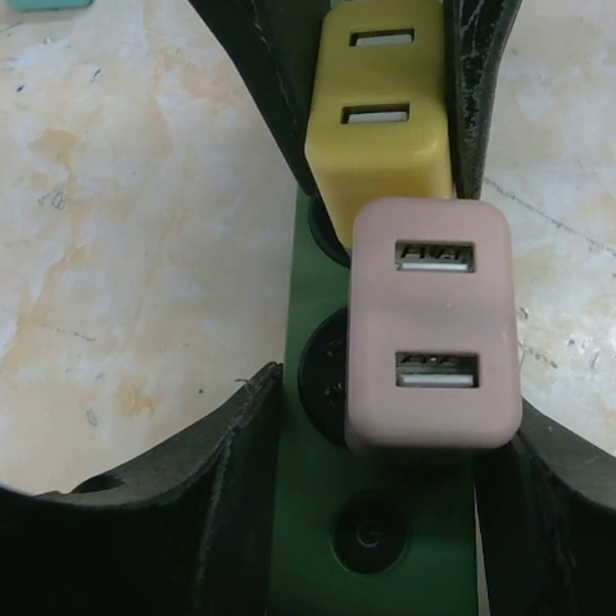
Toward the pink plug seen at x=431, y=326, the green power strip must move in the image in this vertical direction: up.
The photo shows the green power strip, relative to the pink plug seen at x=431, y=326, on the left.
Pushing the pink plug seen at x=431, y=326 to the green power strip moves it, in depth from the camera, farther
Given the location of the yellow plug seen at x=377, y=127, the move that brings the pink plug seen at x=431, y=326 there in camera terms is 1 centimeter to the left, 3 centimeters up and 2 centimeters forward.
